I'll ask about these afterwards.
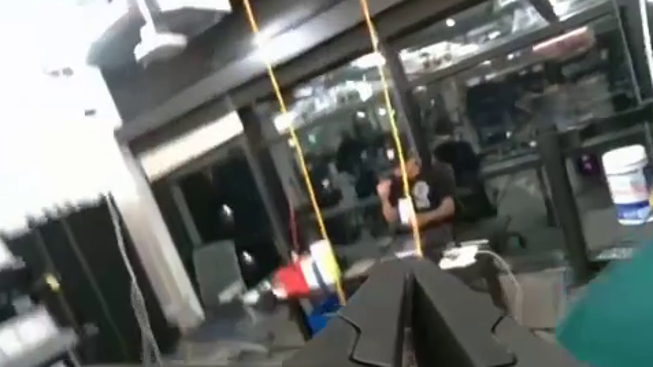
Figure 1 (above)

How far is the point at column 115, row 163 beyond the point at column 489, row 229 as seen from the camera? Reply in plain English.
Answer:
Close to 2.09 meters.
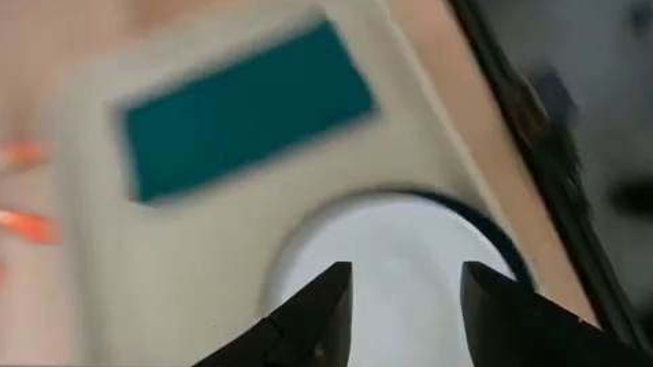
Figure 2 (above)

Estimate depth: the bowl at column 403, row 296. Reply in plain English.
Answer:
The bowl at column 403, row 296 sits about 0.35 meters away.
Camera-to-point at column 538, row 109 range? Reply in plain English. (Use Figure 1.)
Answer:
Around 3.14 meters.
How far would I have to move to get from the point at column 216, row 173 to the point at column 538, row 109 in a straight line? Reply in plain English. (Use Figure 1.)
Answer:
Around 3.00 meters, point to point.
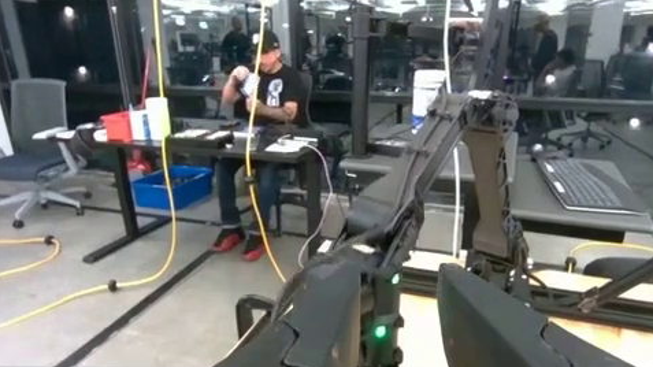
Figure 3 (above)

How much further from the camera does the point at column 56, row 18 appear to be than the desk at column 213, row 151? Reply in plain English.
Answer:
That's about 1.93 meters.
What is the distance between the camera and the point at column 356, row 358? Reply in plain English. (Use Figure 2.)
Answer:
It's about 0.33 meters away.
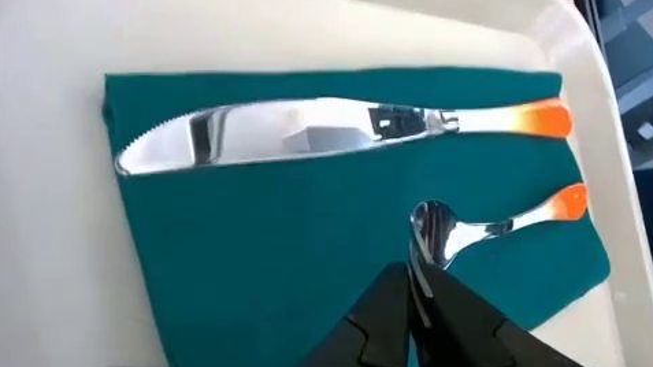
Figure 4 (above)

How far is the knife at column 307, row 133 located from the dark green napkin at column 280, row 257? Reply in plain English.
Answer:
About 0.04 meters, straight-line.
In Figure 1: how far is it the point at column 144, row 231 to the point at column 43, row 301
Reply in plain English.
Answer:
Around 1.52 meters, point to point.
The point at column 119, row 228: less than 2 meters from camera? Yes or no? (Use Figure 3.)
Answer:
no
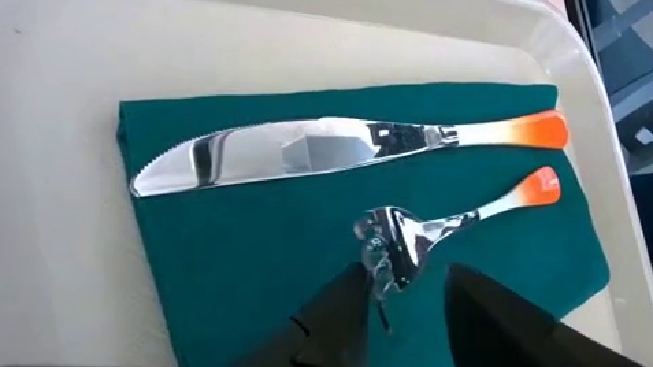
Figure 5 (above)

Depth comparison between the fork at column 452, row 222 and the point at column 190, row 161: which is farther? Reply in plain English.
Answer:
The fork at column 452, row 222 is further away.
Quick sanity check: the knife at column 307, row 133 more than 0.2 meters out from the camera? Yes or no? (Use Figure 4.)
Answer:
no
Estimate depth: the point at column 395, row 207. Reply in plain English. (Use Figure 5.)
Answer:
About 0.17 meters.
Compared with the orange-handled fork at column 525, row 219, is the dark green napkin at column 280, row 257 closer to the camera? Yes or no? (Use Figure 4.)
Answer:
yes
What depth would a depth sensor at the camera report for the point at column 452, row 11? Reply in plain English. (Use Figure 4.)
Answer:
The point at column 452, row 11 sits about 0.22 meters away.
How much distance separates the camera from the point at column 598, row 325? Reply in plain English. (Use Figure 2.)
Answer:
0.32 meters from the camera.
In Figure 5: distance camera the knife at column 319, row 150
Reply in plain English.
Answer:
I'd say 0.16 meters.
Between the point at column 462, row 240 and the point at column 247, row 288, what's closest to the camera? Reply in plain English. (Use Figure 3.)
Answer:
The nearer one is the point at column 462, row 240.
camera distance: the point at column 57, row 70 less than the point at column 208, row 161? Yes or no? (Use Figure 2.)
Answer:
no
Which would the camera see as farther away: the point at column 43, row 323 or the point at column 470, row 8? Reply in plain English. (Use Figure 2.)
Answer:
The point at column 470, row 8 is more distant.
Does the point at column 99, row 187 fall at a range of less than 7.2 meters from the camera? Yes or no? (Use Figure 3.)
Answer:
yes
